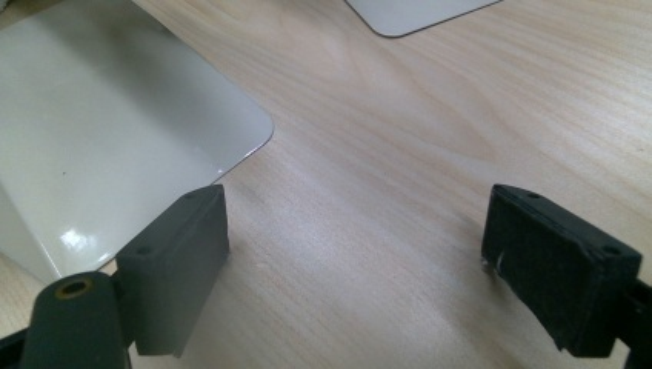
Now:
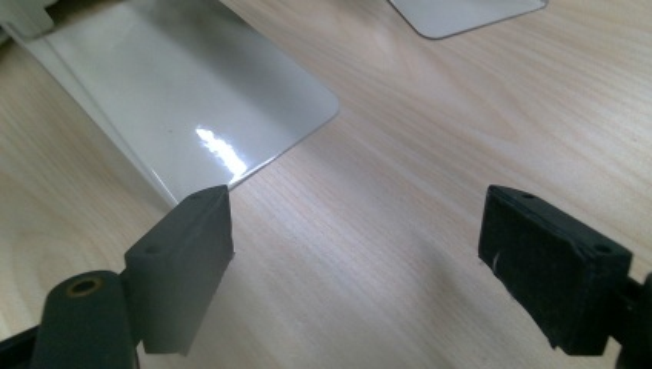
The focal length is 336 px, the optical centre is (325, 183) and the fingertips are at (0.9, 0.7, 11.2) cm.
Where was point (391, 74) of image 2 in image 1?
[340, 84]
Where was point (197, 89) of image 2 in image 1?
[104, 119]
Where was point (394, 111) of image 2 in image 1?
[341, 130]
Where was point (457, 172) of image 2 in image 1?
[418, 206]
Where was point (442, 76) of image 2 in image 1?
[402, 82]
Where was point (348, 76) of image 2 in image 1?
[287, 89]
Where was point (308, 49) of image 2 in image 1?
[242, 60]
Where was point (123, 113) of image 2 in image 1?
[10, 153]
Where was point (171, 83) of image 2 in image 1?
[74, 113]
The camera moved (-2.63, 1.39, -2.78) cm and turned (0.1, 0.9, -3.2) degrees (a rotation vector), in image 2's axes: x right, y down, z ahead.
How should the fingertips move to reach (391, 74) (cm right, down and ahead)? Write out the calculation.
Same point in image 1: (340, 84)
Lens distortion: small
Corrected for the turn = (340, 84) rotated by (-0.1, -0.9, 3.2) degrees = (340, 86)
Parallax in x = 340 − 391 = -51 px
Pixels from centre = 340 − 325 = 15 px
Depth = (focal length × move right − pixels from centre × move ahead) ÷ parallax = (336 × (-2.63) − 15 × (-2.78)) ÷ (-51) = (-883.68 − (-41.7)) ÷ (-51) = -841.98 ÷ (-51) = 16.5 cm
Right of the camera = (x − centre x) × depth ÷ focal length = (391 − 325) × 16.5 ÷ 336 = 3.2 cm
Down from the camera = (y − centre y) × depth ÷ focal length = (74 − 183) × 16.5 ÷ 336 = -5.4 cm
Offset = (right, down, depth) − fingertips = (3.2, -5.4, 16.5) − (0.9, 0.7, 11.2) = (2.3, -6.1, 5.3) cm
Is that point where the fingertips would close? no
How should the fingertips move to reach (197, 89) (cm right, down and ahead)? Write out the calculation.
Same point in image 1: (104, 119)
Lens distortion: small
Corrected for the turn = (104, 119) rotated by (-0.1, -0.9, 3.2) degrees = (100, 106)
Parallax in x = 100 − 197 = -97 px
Pixels from centre = 100 − 325 = -225 px
Depth = (focal length × move right − pixels from centre × move ahead) ÷ parallax = (336 × (-2.63) − (-225) × (-2.78)) ÷ (-97) = (-883.68 − 625.5) ÷ (-97) = -1509.18 ÷ (-97) = 15.6 cm
Right of the camera = (x − centre x) × depth ÷ focal length = (197 − 325) × 15.6 ÷ 336 = -5.9 cm
Down from the camera = (y − centre y) × depth ÷ focal length = (89 − 183) × 15.6 ÷ 336 = -4.4 cm
Offset = (right, down, depth) − fingertips = (-5.9, -4.4, 15.6) − (0.9, 0.7, 11.2) = (-6.8, -5.1, 4.4) cm
Is that point where the fingertips would close? no
